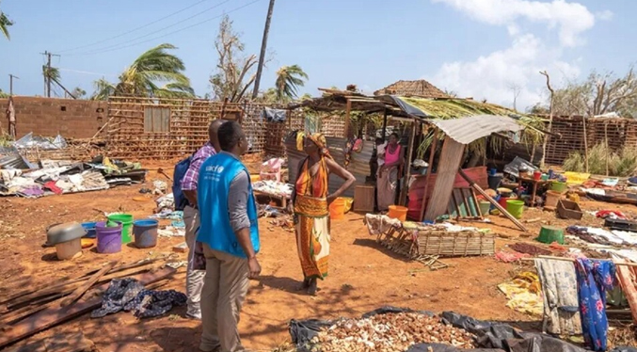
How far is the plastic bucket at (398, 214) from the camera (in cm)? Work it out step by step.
Edges: (387, 210), (407, 214)
Physical span ≈ 34.7 cm
Span in pixels = √((407 - 387)² + (214 - 210)²) = 20 px
Focal length ≈ 420 px
Depth = focal length · physical span / span in pixels = 420 · 34.7 / 20 = 728.7 cm
